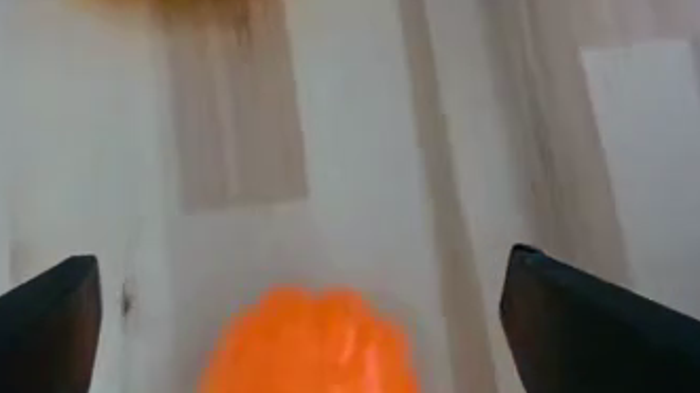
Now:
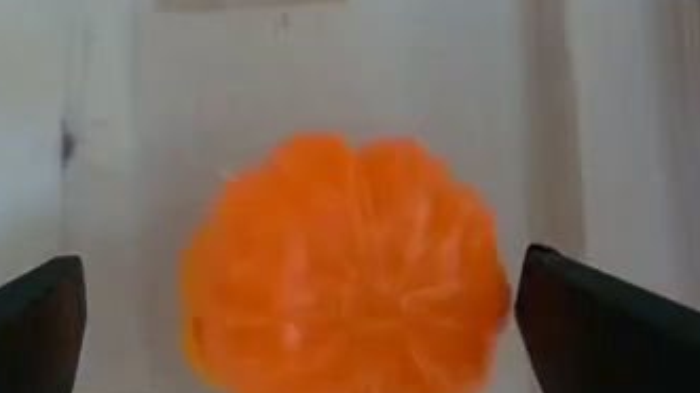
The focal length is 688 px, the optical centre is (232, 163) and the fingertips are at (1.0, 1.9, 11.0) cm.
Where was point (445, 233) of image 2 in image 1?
[362, 344]
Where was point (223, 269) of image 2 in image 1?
[227, 377]
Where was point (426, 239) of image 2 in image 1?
[350, 349]
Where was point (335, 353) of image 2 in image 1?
out of view
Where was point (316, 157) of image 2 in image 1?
[282, 301]
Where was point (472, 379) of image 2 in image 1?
out of view
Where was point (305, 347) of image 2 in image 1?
out of view
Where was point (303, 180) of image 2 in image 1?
[274, 316]
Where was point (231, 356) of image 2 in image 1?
out of view
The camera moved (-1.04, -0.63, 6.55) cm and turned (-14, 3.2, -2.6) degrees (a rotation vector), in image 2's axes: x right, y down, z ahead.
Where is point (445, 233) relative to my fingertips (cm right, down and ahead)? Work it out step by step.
Match in image 1: (362, 344)
Lens distortion: small
With the camera's turn undone = (362, 344) rotated by (14, -3.2, 2.6) degrees = (315, 176)
Parallax in x = 315 - 445 = -130 px
Pixels from centre = 315 - 232 = 83 px
Depth = (focal length * move right - pixels from centre * move ahead) / parallax = (688 * (-1.04) - 83 * 6.55) / (-130) = (-715.52 - 543.65) / (-130) = -1259.17 / (-130) = 9.7 cm
Right of the camera = (x - centre x) * depth / focal length = (445 - 232) * 9.7 / 688 = 3.0 cm
Down from the camera = (y - centre y) * depth / focal length = (233 - 163) * 9.7 / 688 = 1.0 cm
From the fingertips = (right, down, depth) - fingertips = (3.0, 1.0, 9.7) - (1.0, 1.9, 11.0) = (2.0, -0.9, -1.3) cm
Would the fingertips close on that exact spot? maybe
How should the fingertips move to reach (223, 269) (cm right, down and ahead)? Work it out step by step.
Match in image 1: (227, 377)
Lens distortion: small
With the camera's turn undone = (227, 377) rotated by (14, -3.2, 2.6) degrees = (184, 201)
Parallax in y = 201 - 269 = -68 px
Pixels from centre = 201 - 163 = 38 px
Depth = (focal length * move down - pixels from centre * move ahead) / parallax = (688 * (-0.63) - 38 * 6.55) / (-68) = (-433.44 - 248.9) / (-68) = -682.34 / (-68) = 10.0 cm
Right of the camera = (x - centre x) * depth / focal length = (223 - 232) * 10.0 / 688 = -0.1 cm
Down from the camera = (y - centre y) * depth / focal length = (269 - 163) * 10.0 / 688 = 1.5 cm
From the fingertips = (right, down, depth) - fingertips = (-0.1, 1.5, 10.0) - (1.0, 1.9, 11.0) = (-1.1, -0.4, -1.0) cm
Would the fingertips close on that exact spot? yes
